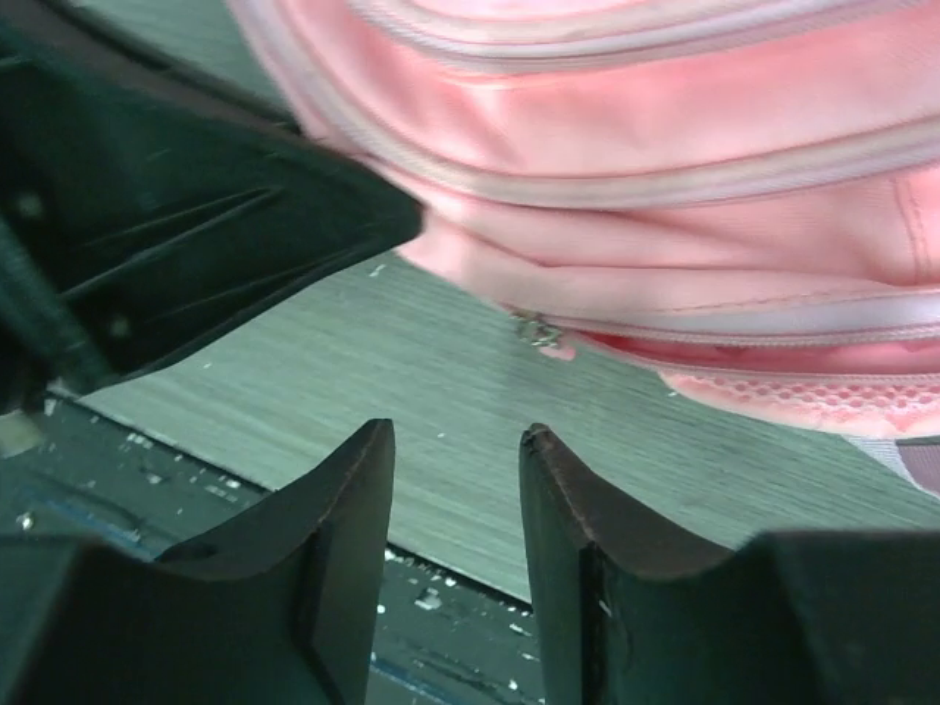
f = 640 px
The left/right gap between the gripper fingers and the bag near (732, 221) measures 6.1cm to the right.
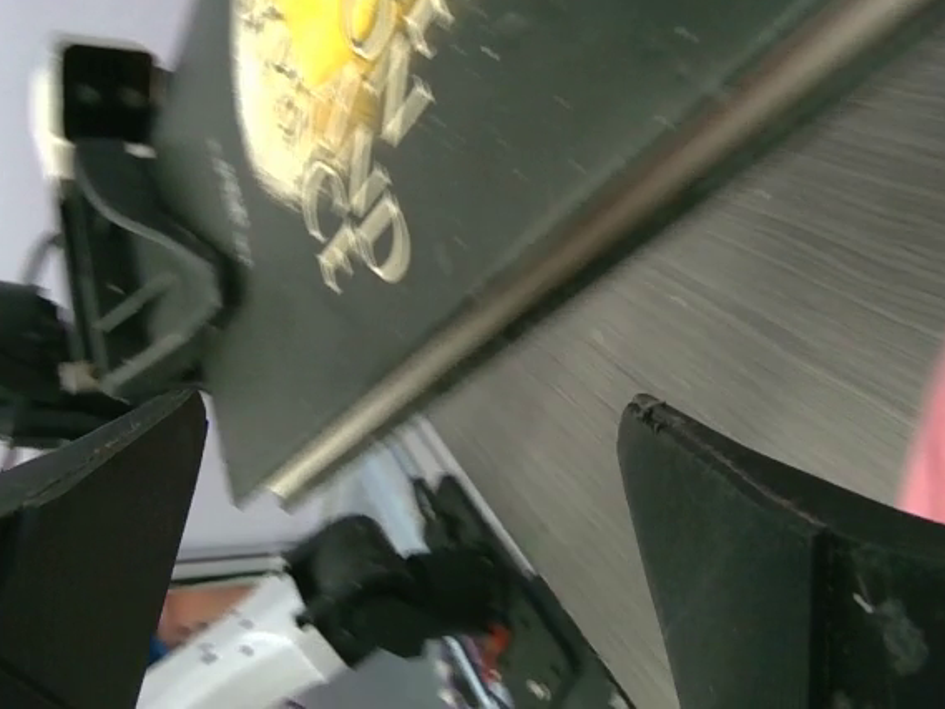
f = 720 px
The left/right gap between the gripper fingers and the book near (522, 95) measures 1.9cm to the right.
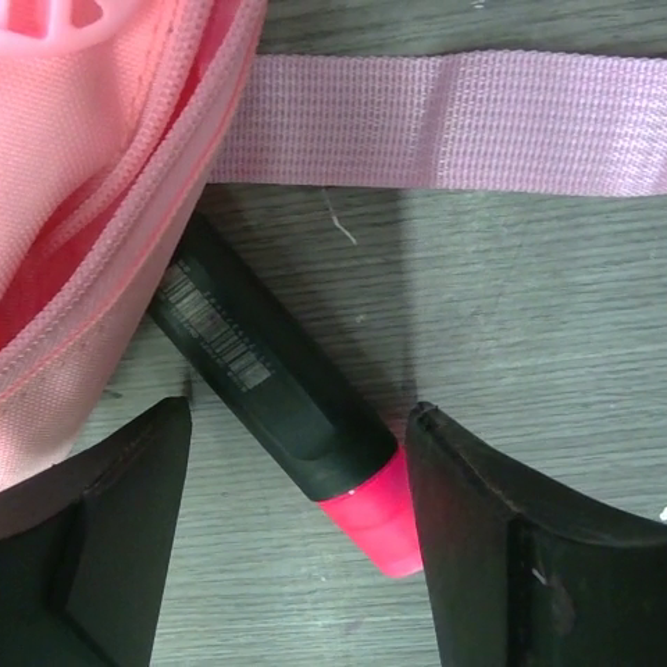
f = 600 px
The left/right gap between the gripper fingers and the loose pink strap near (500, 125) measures 4.4cm to the right.
